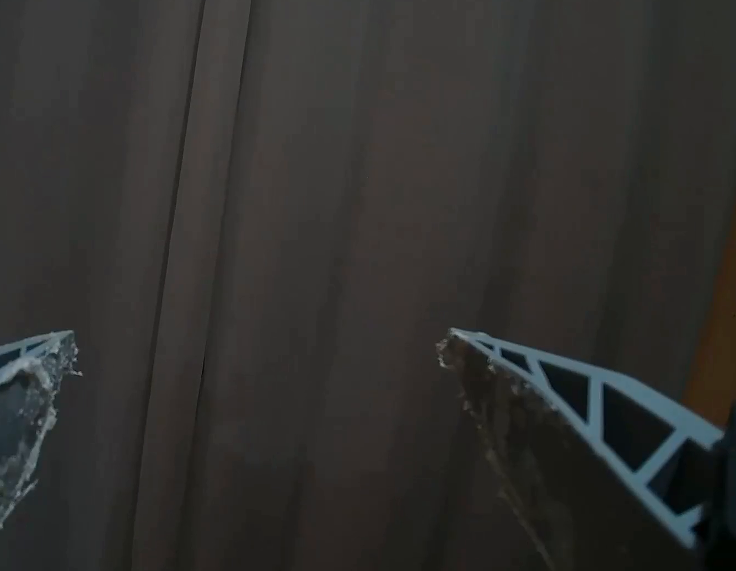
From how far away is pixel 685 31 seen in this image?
85.5cm

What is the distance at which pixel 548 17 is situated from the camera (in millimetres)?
803

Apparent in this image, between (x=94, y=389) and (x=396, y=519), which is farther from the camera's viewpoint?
(x=396, y=519)

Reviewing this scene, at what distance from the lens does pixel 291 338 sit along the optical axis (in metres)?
0.830

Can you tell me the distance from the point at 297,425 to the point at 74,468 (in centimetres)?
36.0

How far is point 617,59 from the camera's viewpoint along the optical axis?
2.753 feet

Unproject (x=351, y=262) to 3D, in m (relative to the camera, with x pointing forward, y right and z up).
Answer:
(0.826, -0.020, 0.030)

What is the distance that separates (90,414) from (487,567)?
2.405ft

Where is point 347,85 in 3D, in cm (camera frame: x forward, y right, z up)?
(75.5, -2.1, 28.6)

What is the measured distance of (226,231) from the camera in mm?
762

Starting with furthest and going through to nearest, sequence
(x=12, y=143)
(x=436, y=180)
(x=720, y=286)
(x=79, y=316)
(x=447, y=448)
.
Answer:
(x=447, y=448) → (x=436, y=180) → (x=79, y=316) → (x=12, y=143) → (x=720, y=286)

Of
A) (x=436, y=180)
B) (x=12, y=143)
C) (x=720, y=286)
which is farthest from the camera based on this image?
(x=436, y=180)

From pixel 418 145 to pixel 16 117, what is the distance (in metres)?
0.586

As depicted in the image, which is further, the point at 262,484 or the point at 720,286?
the point at 262,484

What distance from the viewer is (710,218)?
0.935 meters

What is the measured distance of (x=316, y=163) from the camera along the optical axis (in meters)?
0.772

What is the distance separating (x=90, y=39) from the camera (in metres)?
0.636

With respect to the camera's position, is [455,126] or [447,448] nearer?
[455,126]

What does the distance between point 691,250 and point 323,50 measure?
0.712 meters

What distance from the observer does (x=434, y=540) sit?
0.996 m

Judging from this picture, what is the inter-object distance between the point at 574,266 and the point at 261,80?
0.579 metres

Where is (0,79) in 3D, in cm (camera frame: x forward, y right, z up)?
(61.9, -50.0, 27.3)

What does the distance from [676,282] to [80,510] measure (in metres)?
1.061
